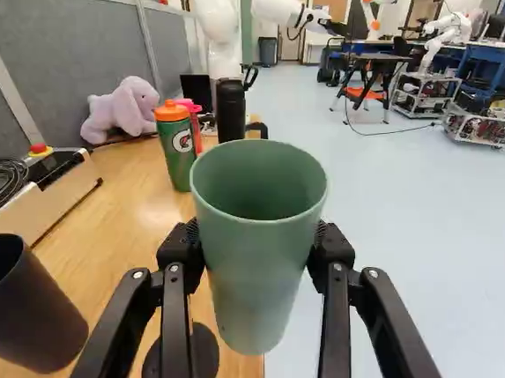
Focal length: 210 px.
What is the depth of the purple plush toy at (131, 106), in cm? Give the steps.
Actual size ≈ 24.0 cm
Edge pixels: (88, 116), (158, 101)
Apparent size = √((158 − 88)² + (116 − 101)²) = 72 px
Depth = focal length × actual size ÷ apparent size = 210 × 24.0 ÷ 72 = 70.0 cm
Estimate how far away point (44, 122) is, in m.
0.610
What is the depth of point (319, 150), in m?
2.241
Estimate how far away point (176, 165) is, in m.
0.498
